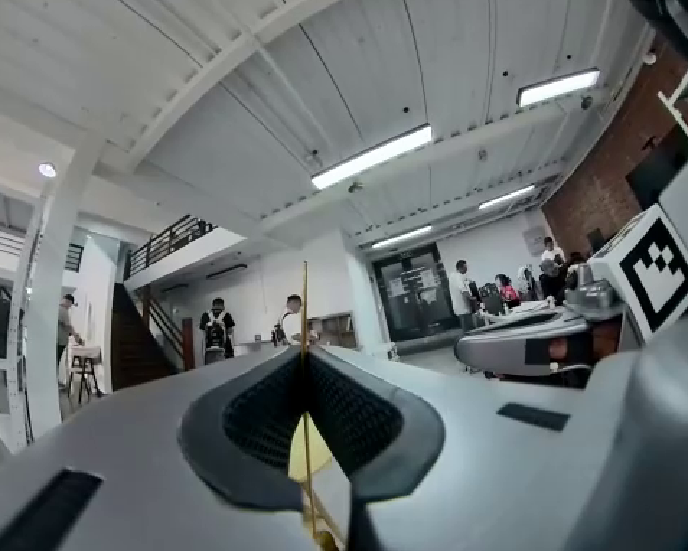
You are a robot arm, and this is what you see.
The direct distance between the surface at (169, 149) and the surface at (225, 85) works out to 3.0 feet.
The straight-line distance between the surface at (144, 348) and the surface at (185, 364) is 3.5 feet.
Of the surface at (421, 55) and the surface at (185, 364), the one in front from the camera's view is the surface at (421, 55).
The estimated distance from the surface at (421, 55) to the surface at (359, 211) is 8.6 feet.
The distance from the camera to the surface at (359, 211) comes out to 12.3 feet.
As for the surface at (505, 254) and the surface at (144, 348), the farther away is the surface at (505, 254).
